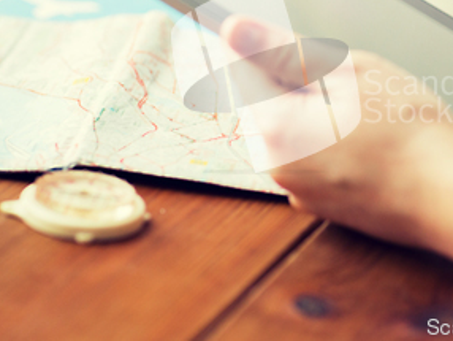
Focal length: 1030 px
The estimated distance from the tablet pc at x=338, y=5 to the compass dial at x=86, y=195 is 14 centimeters.
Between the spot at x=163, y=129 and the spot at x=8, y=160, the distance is 7 centimeters.
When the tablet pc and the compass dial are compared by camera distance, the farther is the tablet pc.
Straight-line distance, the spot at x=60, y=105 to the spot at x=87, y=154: 4 centimeters.
